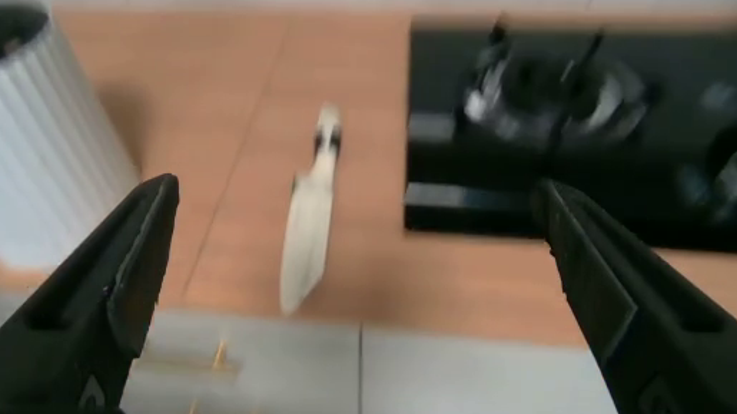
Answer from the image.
- Quick one: is the speckled white blade under 7 cm wide?
- Yes
- From where this photo was taken, how far away is the speckled white blade? (in cm) Answer in a sentence.
- It's roughly 44.5 cm from the lens.
